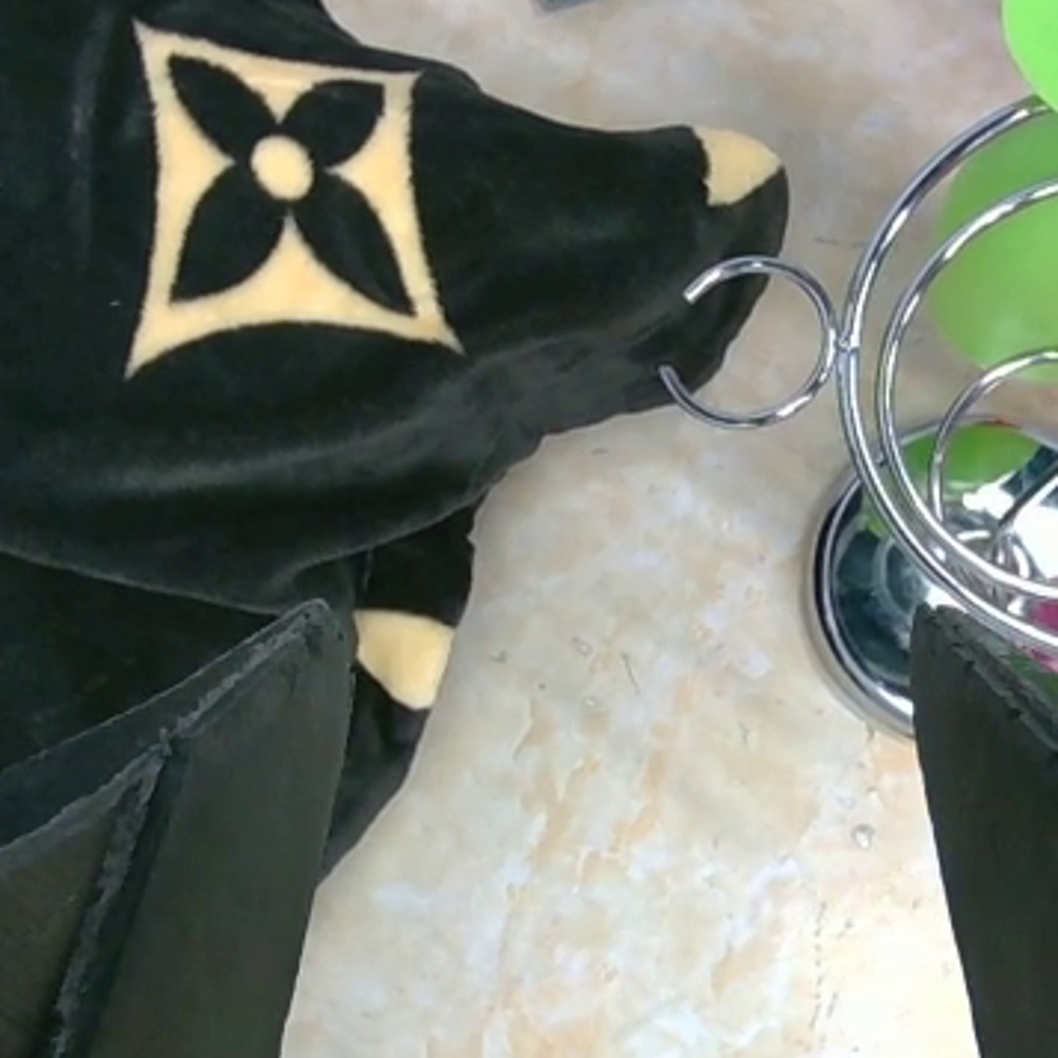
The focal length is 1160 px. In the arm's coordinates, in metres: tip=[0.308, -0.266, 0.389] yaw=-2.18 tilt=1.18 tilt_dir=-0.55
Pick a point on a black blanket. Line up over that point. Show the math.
Black blanket: at (128, 312)
Spot straight below the gripper: (758, 783)
Gap right in the image ≈ -0.184 m
Gap up in the image ≈ 0.135 m
Image right, in the arm's axes = (cos(yaw), sin(yaw)) = (cos(-2.18), sin(-2.18)) = (-0.572, -0.820)
Image up, in the arm's axes = (-sin(yaw), cos(yaw)) = (0.820, -0.572)
Move = gap right × image right + gap up × image up = -0.184 × (-0.572, -0.820) + 0.135 × (0.820, -0.572) = (0.216, 0.074) m
Goal = tip + move = (0.308, -0.266) + (0.216, 0.074) = (0.524, -0.192) m
Length of the move = √(0.216² + 0.074²) = 0.228 m
Lined up to begin with (within 0.02 m)? 0.228 ≥ 0.02, so no
